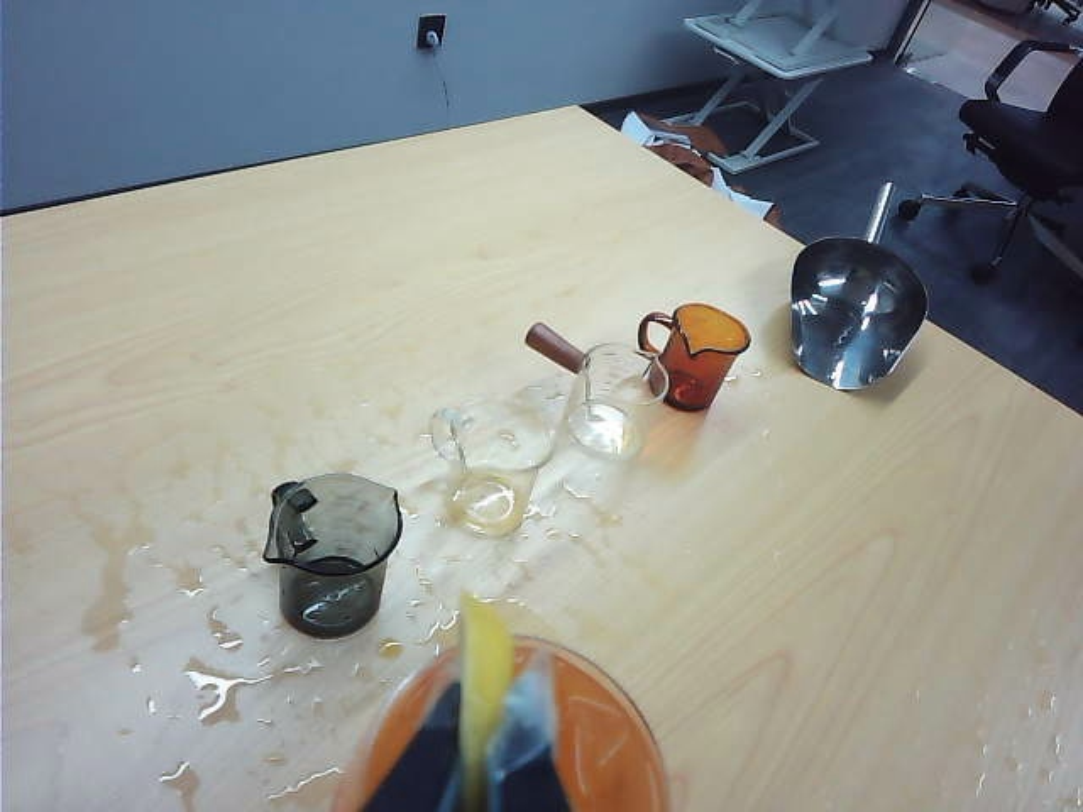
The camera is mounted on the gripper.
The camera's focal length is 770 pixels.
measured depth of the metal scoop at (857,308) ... 71 centimetres
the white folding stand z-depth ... 282 centimetres
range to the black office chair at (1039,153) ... 246 centimetres
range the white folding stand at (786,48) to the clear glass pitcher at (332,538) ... 294 centimetres
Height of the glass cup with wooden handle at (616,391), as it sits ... 4 centimetres
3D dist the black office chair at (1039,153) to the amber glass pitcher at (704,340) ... 251 centimetres
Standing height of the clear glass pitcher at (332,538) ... 6 centimetres
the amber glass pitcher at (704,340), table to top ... 6 centimetres
